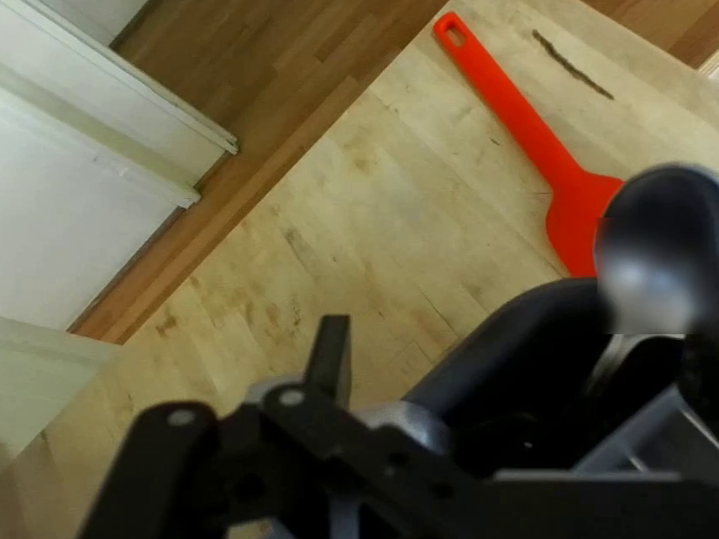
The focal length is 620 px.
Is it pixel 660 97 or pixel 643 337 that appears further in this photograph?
pixel 660 97

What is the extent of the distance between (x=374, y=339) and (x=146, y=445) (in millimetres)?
308

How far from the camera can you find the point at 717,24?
126.4 centimetres

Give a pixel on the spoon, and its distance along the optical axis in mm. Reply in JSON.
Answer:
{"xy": [683, 243], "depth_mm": 149}

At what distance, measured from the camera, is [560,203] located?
0.359 meters

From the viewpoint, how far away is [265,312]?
0.462m

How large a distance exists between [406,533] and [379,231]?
35.5 centimetres

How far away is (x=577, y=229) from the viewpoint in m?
0.348

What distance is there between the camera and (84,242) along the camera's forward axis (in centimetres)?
187.0

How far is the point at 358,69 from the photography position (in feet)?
5.801

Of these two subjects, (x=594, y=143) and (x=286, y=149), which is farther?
(x=286, y=149)

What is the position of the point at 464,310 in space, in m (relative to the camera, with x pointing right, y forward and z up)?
(0.065, 0.378, -0.025)

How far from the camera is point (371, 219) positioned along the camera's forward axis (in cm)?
43.7

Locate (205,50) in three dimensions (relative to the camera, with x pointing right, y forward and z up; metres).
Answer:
(-0.531, 2.177, 0.760)

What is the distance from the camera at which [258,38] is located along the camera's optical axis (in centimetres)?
204.4

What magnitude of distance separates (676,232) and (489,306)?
0.732 feet

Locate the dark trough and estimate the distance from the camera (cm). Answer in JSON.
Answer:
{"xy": [510, 336], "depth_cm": 20.4}

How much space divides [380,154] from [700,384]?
33.3 cm

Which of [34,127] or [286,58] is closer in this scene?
[34,127]
